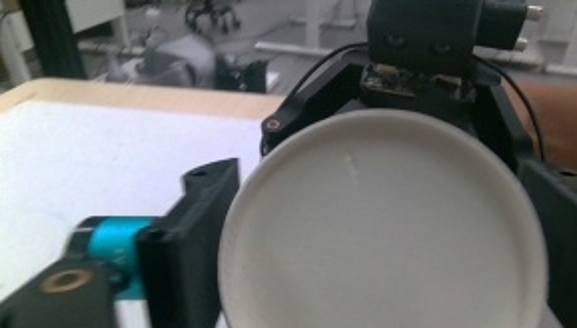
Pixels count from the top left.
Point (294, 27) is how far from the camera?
3.32m
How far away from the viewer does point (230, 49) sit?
2.81m
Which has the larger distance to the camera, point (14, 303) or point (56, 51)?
point (56, 51)
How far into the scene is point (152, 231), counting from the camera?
0.08m
